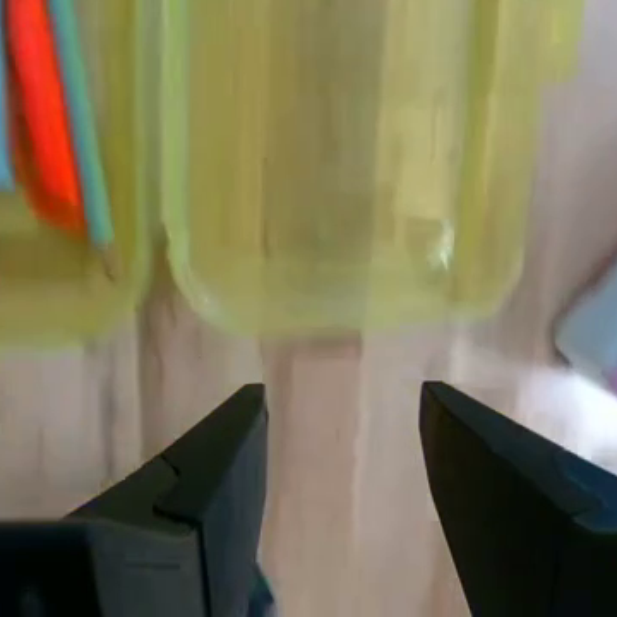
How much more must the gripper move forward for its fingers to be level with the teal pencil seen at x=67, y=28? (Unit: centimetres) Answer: Something like 8.3 centimetres.
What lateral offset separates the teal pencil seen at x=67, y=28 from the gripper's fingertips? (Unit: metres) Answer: From here, 0.078 metres to the left.
